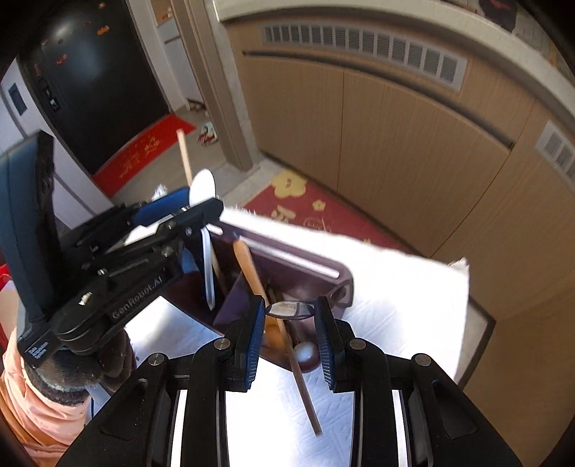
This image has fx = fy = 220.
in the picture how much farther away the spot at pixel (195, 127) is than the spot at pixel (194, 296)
About 1.280 m.
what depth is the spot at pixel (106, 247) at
About 0.127 m.
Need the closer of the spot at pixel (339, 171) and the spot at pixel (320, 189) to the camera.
The spot at pixel (339, 171).
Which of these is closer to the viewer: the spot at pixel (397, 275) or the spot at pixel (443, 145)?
The spot at pixel (397, 275).
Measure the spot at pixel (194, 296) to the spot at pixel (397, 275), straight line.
About 0.247 m.
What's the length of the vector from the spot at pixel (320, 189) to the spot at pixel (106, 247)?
About 0.970 m.
